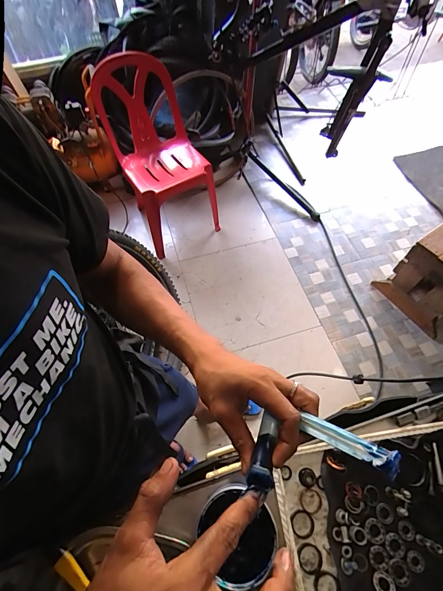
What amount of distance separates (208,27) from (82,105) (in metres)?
0.762

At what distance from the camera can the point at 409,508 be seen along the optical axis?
0.463 metres

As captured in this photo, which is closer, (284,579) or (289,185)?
(284,579)

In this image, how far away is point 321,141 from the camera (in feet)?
6.953

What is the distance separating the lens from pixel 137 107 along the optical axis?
4.822 feet

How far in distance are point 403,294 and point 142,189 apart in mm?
1361

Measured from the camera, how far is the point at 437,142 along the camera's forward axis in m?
2.225

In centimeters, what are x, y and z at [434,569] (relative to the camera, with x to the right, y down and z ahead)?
(29.7, 38.3, 43.0)

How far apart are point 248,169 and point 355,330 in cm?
124.8

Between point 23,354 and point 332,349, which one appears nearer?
point 23,354

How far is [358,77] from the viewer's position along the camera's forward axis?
1.328m

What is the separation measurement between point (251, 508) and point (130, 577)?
0.100 m

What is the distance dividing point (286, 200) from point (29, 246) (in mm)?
1895

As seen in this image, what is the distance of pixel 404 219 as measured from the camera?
74.22 inches

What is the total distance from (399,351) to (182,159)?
4.659 feet

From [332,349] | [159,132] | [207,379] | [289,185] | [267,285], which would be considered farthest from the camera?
[289,185]

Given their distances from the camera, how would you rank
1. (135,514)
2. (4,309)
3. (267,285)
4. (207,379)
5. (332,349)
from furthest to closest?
(267,285) > (332,349) > (207,379) > (135,514) > (4,309)

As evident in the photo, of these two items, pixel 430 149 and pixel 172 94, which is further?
pixel 430 149

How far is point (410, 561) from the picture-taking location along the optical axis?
435 millimetres

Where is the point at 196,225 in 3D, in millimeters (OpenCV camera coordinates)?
(-154, -428, 1874)

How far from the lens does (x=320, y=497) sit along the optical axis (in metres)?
0.474

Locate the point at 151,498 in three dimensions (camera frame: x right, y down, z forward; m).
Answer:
(-0.057, 0.164, 0.248)

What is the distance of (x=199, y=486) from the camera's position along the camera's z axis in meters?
0.490
